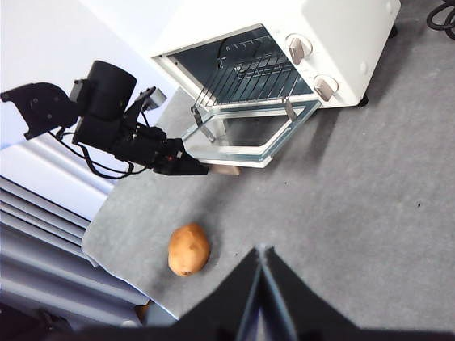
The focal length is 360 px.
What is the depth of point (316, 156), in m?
0.573
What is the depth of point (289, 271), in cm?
10.8
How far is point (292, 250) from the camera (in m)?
0.508
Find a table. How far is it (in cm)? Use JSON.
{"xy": [388, 218], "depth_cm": 44.6}
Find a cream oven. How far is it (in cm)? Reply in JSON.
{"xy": [324, 24], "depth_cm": 45.8}
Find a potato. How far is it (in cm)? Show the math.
Pixel: (189, 250)
Endpoints: (189, 223), (189, 275)
Size in the image = 275 - 223 = 52 px
Actual size ~ 8.5 cm
Distance = focal length * actual size / size in the image = 360 * 8.5 / 52 = 58.8 cm
